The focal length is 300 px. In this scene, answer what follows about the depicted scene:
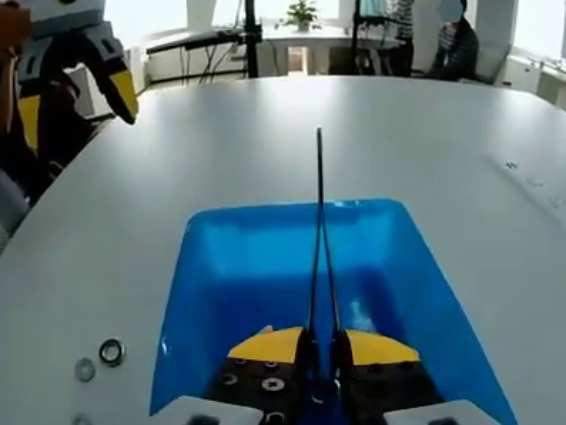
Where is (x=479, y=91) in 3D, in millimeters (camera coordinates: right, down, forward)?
(510, -318, 622)

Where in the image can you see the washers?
(113, 352)

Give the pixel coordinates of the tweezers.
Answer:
(320, 233)

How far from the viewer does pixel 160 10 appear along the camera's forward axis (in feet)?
10.745

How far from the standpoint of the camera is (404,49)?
197.2cm

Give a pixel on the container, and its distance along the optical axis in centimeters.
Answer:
(224,273), 18.4 centimeters

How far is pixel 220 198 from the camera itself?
0.273 metres

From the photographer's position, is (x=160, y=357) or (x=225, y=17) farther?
(x=225, y=17)

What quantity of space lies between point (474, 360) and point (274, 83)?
65.0 cm

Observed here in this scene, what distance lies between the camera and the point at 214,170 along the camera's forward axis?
0.317m

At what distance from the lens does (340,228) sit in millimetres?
174

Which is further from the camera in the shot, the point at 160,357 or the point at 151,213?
the point at 151,213

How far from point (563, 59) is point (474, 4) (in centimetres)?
229.4

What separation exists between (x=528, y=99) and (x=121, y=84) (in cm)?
98.7

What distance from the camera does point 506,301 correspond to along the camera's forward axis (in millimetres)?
154

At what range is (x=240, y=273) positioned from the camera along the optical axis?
0.609ft

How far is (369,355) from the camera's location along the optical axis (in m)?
0.085

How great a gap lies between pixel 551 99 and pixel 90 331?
3323 mm

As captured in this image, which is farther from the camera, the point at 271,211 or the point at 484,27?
the point at 484,27

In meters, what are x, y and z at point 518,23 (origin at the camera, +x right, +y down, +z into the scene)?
(3.308, -2.755, 2.692)
